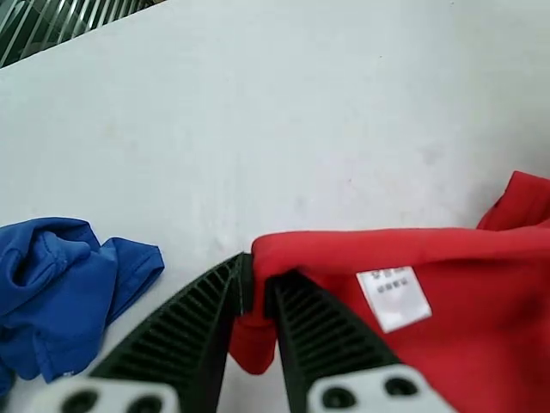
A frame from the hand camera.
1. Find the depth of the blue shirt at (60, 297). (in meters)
0.20 meters.
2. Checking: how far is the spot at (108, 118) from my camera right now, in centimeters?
33 centimeters.
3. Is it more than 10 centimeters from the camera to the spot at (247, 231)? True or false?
True.
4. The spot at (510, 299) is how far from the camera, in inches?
6 inches.
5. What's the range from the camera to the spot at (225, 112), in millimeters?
287 millimeters.
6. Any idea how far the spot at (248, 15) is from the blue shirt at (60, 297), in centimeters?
27 centimeters.
